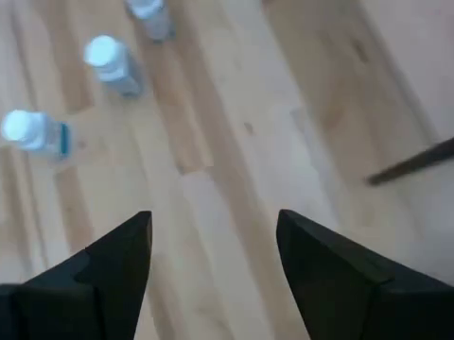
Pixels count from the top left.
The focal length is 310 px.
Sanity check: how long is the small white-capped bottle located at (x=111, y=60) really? roughly 8.6 centimeters
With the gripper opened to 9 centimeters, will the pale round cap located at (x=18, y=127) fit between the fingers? yes
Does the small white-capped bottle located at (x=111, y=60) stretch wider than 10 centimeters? no
